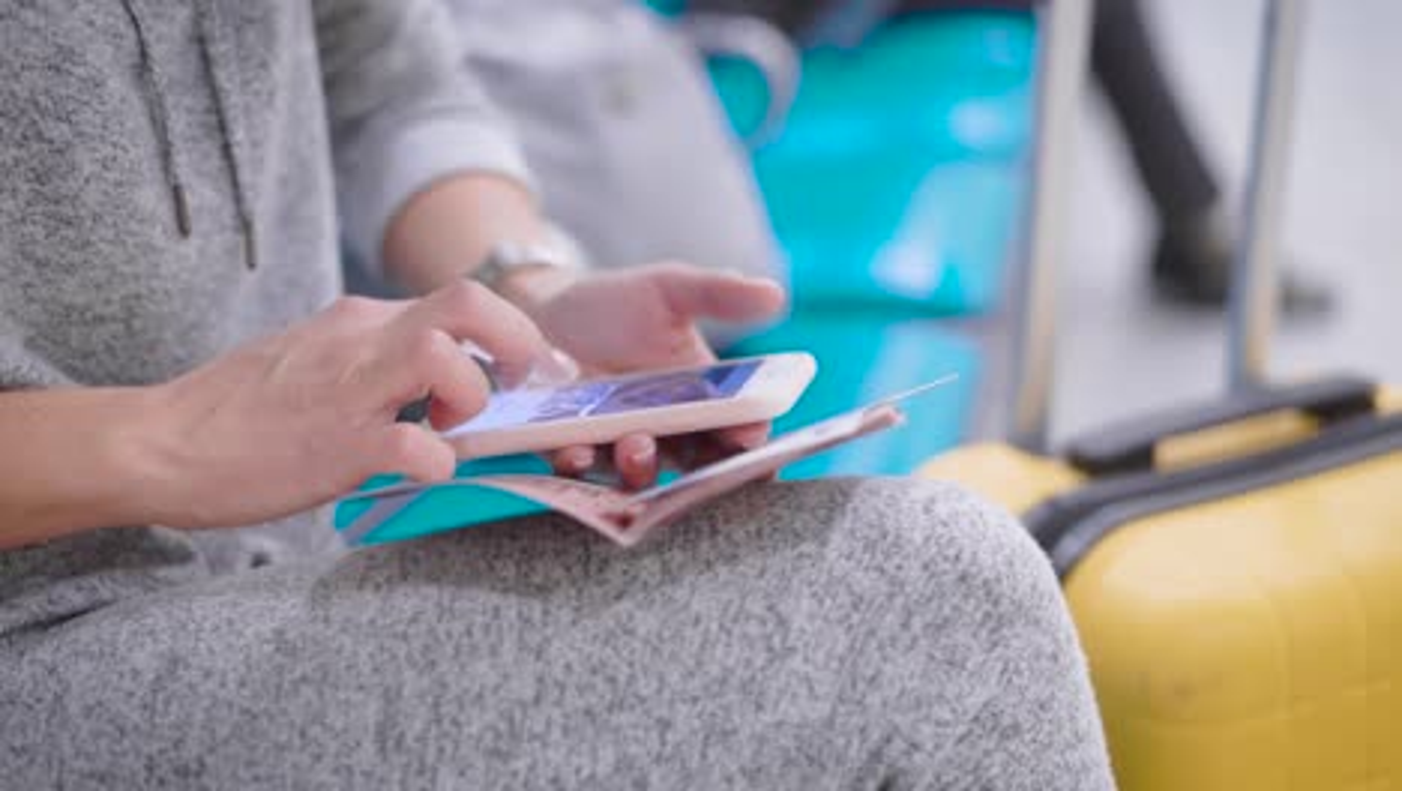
Prompt: Sanity check: how long is the smartphone screen at pixel (612,396) really (cm)? Roughly is fine. Don't use digits.
Response: eleven centimetres

Prompt: Let me know the depth of the white smartphone at pixel (636,405). Report lengths in cm. Roughly is fine. Don't use digits.
Response: seventy-seven centimetres

Prompt: camera to the smartphone screen at pixel (612,396) distance pls
Report lengths in cm. Roughly is fine. Don't use digits.
Response: seventy-nine centimetres

